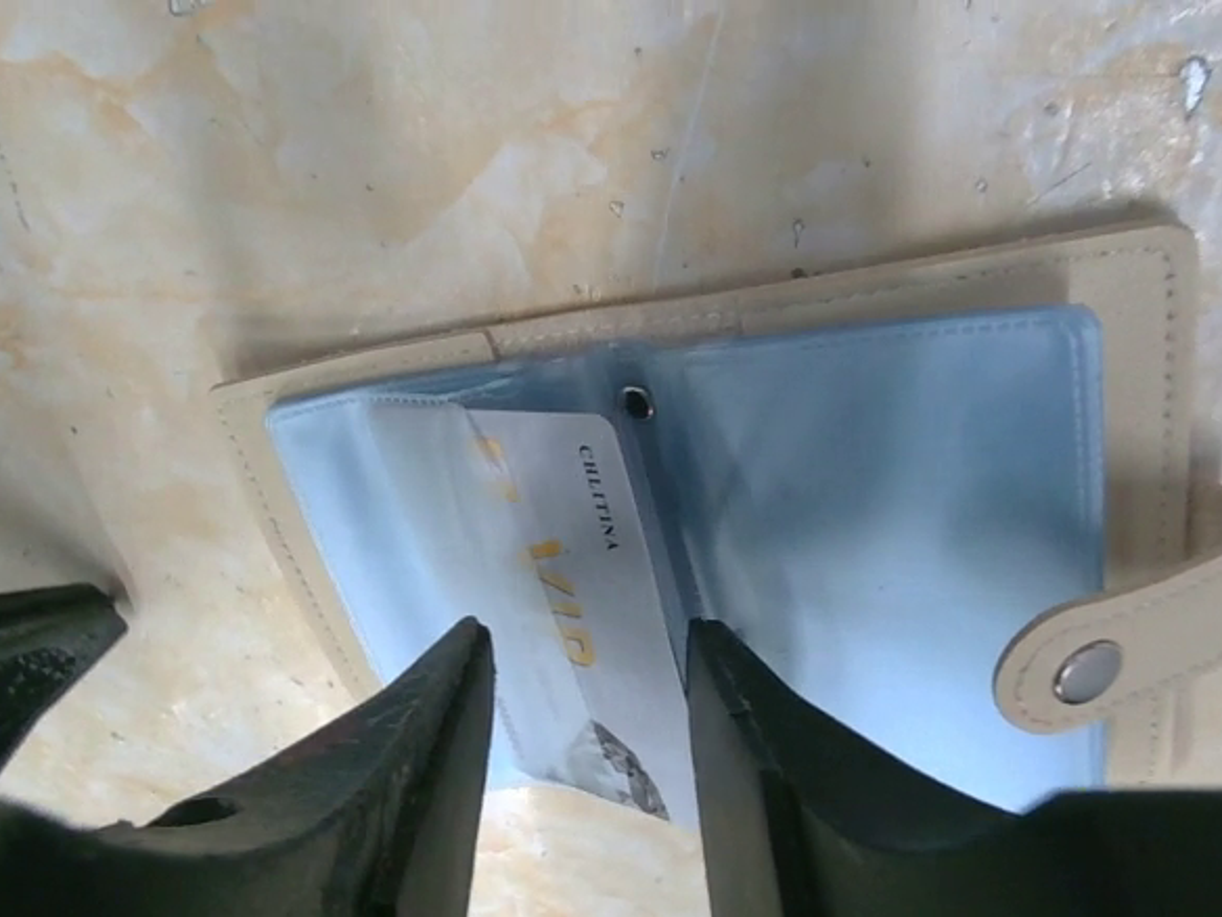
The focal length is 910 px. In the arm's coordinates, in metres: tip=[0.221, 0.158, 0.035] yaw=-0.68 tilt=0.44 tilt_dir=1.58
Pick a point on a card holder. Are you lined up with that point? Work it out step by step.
Card holder: at (854, 501)
Where the gripper would land: (606, 609)
Offset right in the image ≈ 0.038 m
Offset up in the image ≈ 0.024 m
Image right, in the arm's axes = (cos(yaw), sin(yaw)) = (cos(-0.68), sin(-0.68)) = (0.778, -0.629)
Image up, in the arm's axes = (-sin(yaw), cos(yaw)) = (0.629, 0.778)
Move = offset right × image right + offset up × image up = 0.038 × (0.778, -0.629) + 0.024 × (0.629, 0.778) = (0.045, -0.005) m
New position = tip + move = (0.221, 0.158) + (0.045, -0.005) = (0.266, 0.153) m
Length of the move = √(0.045² + (-0.005)²) = 0.045 m
Lined up (within 0.02 m)? 0.045 ≥ 0.02, so no
